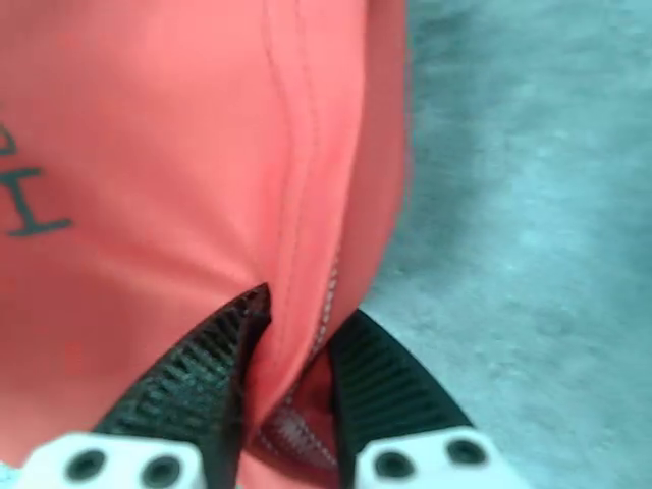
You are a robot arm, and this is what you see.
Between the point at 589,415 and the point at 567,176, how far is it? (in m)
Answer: I'd say 0.106 m.
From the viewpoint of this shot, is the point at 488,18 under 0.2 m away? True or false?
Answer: true
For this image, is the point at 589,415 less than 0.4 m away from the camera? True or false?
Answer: true
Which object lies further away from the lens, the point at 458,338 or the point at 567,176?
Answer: The point at 458,338, it's more distant.
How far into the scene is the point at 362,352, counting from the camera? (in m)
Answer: I'd estimate 0.103 m.
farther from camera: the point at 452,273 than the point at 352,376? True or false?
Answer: true
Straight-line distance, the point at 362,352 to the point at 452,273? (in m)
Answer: 0.072 m or so.
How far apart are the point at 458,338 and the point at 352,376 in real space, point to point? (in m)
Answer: It's about 0.092 m.
